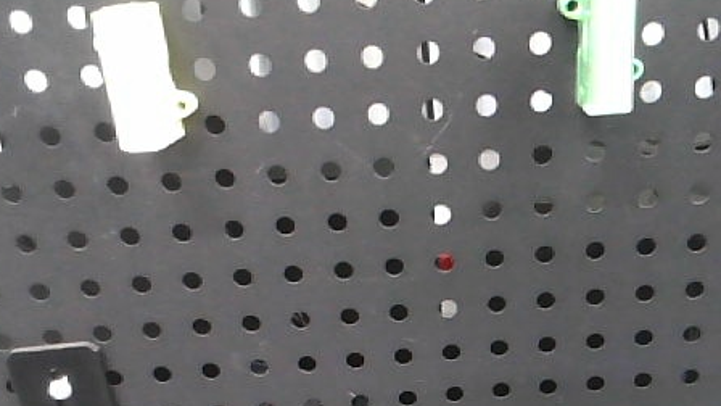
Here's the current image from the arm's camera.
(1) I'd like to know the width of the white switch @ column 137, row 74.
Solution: 2 cm
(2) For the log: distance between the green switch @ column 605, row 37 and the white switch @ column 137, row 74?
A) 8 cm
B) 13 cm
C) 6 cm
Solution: B) 13 cm
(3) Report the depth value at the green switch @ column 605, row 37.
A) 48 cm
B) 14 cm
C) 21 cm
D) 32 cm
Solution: C) 21 cm
